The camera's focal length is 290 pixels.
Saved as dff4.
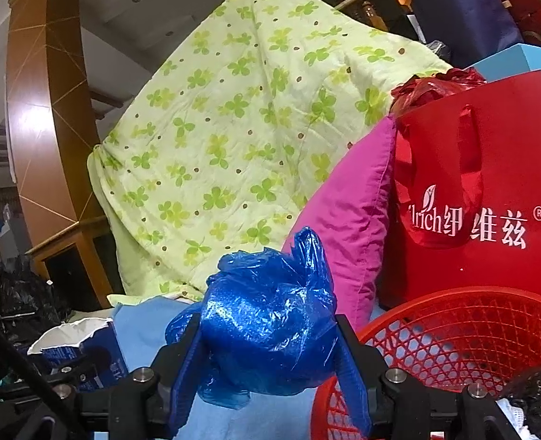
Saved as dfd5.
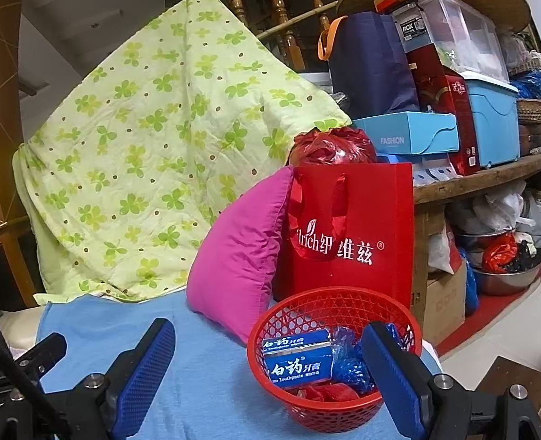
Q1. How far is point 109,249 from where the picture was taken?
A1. around 105.8 cm

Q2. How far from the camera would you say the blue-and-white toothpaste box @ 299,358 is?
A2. around 33.7 cm

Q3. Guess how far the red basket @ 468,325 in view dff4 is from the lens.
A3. around 22.9 cm

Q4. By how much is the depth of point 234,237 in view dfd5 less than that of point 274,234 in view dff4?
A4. 40.3 cm

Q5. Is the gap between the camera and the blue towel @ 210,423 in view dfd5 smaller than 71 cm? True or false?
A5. true

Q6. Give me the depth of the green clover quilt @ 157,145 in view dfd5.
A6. around 118.2 cm

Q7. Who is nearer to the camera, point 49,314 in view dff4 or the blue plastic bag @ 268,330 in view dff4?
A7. the blue plastic bag @ 268,330 in view dff4

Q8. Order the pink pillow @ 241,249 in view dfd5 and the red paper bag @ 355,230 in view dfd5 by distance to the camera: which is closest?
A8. the red paper bag

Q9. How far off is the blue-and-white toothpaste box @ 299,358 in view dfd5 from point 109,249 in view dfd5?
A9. around 100.7 cm

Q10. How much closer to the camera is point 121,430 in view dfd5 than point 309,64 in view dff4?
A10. 69.7 cm

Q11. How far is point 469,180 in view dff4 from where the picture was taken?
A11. around 26.0 cm

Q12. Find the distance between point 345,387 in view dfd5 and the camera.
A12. around 29.3 cm

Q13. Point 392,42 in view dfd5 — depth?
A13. around 69.2 cm

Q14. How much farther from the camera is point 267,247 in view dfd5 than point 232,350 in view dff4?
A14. 50.3 cm

